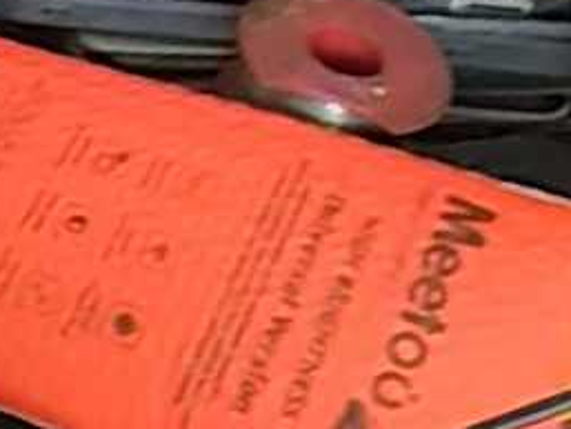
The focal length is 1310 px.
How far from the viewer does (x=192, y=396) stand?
260 mm

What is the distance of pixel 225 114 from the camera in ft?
0.985

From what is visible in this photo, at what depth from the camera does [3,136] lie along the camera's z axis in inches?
11.57

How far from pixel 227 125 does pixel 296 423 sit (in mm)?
74

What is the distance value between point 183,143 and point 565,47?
116 millimetres

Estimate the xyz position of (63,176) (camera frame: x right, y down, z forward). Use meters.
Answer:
(-0.049, -0.008, 0.289)

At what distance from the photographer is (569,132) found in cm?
37.2

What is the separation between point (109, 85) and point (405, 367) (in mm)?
98

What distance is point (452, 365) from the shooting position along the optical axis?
265 mm

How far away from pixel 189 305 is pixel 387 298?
0.040 metres

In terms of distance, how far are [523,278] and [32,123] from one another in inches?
4.44

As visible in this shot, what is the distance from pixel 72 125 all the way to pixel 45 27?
4.9 centimetres

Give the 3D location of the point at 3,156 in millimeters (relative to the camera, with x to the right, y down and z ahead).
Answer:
(-64, -13, 291)

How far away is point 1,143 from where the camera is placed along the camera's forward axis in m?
0.293

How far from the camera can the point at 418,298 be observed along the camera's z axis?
0.890 feet

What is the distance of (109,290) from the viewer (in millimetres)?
272

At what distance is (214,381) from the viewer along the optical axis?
262 mm

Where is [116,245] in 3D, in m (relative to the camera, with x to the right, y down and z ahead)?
(-0.036, 0.007, 0.278)
